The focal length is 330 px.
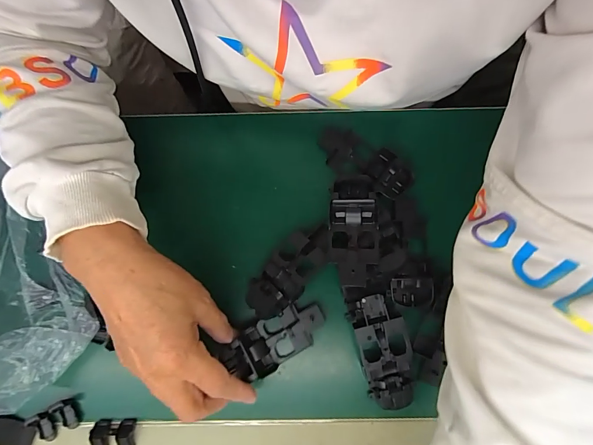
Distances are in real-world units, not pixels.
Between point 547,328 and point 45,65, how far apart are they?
371 mm

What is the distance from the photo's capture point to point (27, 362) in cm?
28.9

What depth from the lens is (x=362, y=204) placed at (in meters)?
0.30

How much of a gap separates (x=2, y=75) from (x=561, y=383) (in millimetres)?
396

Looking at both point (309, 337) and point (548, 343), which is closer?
point (548, 343)

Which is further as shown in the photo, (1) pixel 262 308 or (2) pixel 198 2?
(1) pixel 262 308

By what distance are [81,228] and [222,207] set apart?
168mm

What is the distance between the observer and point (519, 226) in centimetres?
19.3

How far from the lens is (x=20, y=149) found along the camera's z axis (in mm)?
240

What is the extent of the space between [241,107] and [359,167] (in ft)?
0.67

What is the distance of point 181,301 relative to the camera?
0.24 metres

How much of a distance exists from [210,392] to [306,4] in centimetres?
27.5

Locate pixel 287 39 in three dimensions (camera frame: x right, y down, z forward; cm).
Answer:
(-0.6, -12.9, 23.5)

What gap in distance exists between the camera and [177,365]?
0.23 metres

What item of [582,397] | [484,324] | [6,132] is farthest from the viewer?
[6,132]

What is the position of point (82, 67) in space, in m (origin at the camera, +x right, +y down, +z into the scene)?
(-0.176, -0.128, 0.275)

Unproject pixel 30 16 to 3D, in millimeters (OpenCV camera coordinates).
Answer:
(-184, -142, 231)

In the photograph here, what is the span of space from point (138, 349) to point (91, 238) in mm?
82

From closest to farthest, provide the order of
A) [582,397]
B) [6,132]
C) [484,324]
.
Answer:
[582,397] < [484,324] < [6,132]

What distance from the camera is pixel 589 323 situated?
16.7 cm

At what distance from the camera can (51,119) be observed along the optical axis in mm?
242

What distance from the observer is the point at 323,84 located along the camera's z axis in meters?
0.26

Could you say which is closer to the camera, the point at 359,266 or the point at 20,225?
the point at 359,266
